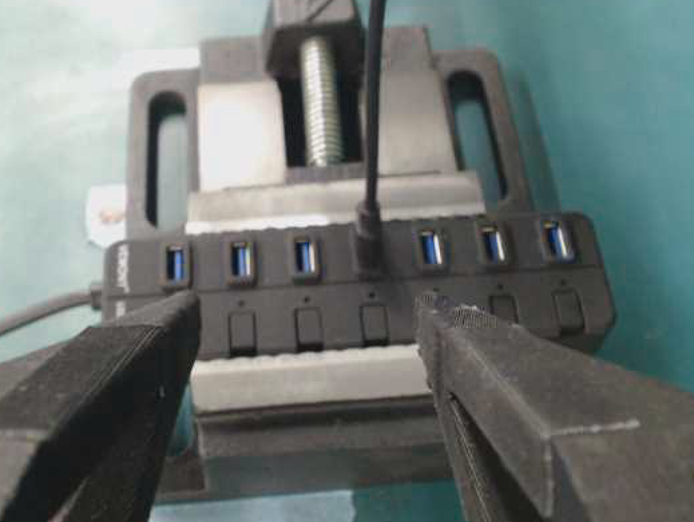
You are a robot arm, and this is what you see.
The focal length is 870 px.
How far does point (100, 50) lie from the point of view of this shot? (Unit: millimetres) No need to be exact. Number only.
399
Relative to the camera, is point (142, 284) nearer than point (19, 344)?
Yep.
If I'm looking through this camera, how far away is point (304, 20)? (Unit: millimetres) No need to be exact. Number only.
340
what is distance of point (396, 125) to the camera
(Unit: millimetres) No need to be exact. Number only.
345
What's the front-to-back distance from point (361, 372) to point (395, 70), relative to the camera? (Unit: millimetres) No need to be exact. Number only.
98
